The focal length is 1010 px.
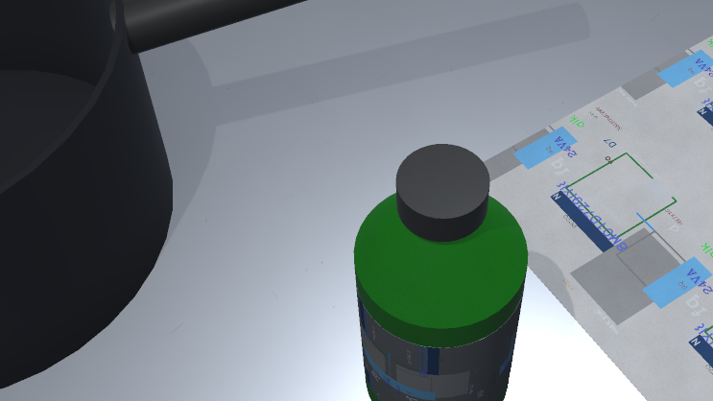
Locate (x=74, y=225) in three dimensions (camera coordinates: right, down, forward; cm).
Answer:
(-11.0, 1.0, 39.5)

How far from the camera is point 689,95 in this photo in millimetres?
515

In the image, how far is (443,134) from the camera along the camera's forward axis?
19.99 inches

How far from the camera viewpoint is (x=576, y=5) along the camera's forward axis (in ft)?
1.831

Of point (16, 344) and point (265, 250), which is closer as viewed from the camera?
point (16, 344)

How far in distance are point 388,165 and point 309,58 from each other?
8.5 cm

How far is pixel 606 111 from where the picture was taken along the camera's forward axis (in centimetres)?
51.1

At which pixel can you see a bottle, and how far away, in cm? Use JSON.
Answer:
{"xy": [439, 295], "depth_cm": 33.1}

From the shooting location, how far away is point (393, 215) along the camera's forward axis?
13.22 inches

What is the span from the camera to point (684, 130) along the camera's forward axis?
50.1 cm

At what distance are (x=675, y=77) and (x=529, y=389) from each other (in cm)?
19.9

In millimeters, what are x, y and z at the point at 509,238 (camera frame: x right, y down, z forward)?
(52, 13, 341)

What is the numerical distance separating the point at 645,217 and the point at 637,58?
0.343ft

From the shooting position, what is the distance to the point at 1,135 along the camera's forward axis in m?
0.516

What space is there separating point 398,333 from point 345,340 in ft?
0.322

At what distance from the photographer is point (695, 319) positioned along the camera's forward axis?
43.8cm

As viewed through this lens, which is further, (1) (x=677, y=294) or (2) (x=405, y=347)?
(1) (x=677, y=294)
